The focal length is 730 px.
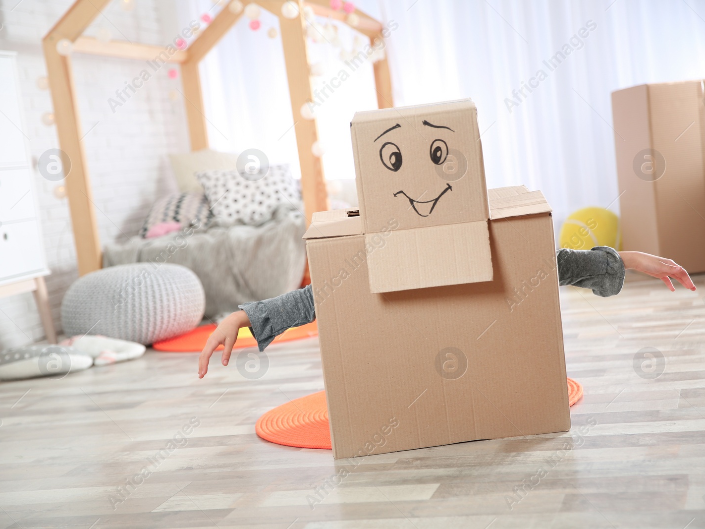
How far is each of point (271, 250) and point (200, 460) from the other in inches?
70.9

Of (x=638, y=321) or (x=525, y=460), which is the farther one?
(x=638, y=321)

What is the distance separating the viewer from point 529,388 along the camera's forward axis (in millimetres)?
1427

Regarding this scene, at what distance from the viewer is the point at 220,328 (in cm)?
143

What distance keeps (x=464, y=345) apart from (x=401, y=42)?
296 centimetres

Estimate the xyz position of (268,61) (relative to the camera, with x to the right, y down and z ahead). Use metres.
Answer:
(-0.49, -1.18, 4.26)

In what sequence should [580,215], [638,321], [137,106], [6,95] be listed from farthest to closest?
[137,106], [580,215], [6,95], [638,321]

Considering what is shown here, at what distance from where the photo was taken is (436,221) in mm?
1345

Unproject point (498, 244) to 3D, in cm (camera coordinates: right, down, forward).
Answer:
(28, -4, 139)

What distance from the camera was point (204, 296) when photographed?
3.31 metres

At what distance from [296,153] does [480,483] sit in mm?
3248

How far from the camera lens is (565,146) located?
148 inches

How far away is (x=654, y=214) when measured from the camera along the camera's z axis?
3104 mm

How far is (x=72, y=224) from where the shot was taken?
3.49 m

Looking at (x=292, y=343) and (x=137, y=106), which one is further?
(x=137, y=106)

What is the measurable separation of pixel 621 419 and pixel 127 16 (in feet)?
12.0

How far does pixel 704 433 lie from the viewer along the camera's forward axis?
4.52 ft

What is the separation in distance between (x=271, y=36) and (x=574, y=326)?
2.33 m

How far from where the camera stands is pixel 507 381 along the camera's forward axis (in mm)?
1428

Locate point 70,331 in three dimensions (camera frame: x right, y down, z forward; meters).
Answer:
(-1.16, 0.28, 3.01)

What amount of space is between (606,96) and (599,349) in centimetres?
198

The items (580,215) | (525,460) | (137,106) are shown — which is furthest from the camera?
(137,106)

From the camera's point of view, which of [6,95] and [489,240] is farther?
[6,95]
